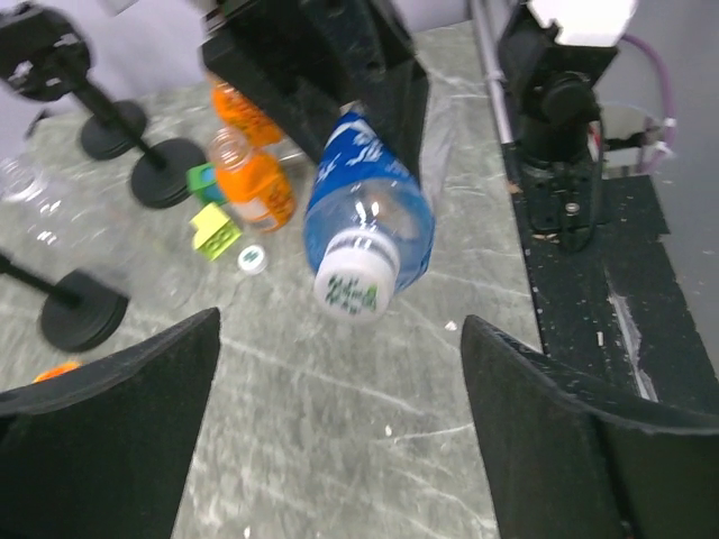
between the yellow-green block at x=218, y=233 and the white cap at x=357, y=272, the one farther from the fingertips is the yellow-green block.
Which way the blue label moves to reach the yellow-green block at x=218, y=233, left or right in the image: left.
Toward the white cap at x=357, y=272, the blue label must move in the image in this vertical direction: down.
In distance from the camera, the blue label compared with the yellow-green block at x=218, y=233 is closer.
